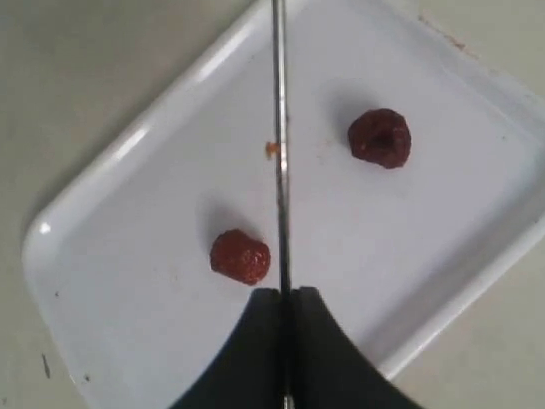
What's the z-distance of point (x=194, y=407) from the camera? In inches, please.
2.8 in.

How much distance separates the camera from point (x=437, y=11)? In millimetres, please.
254 mm.

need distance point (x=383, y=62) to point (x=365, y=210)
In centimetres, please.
8.0 cm.

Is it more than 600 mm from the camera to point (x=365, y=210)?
No.

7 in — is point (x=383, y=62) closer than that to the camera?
No.

